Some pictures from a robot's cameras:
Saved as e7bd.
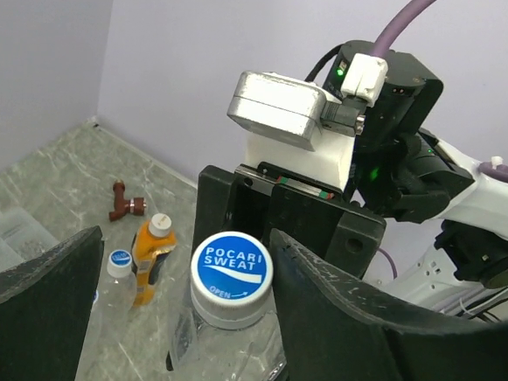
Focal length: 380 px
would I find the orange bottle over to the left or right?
Left
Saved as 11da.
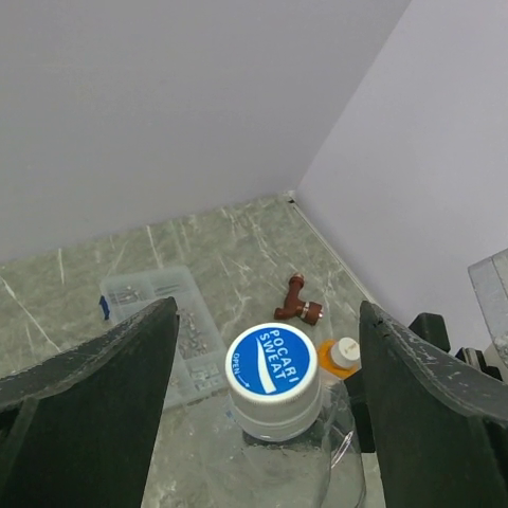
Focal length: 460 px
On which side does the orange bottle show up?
Right
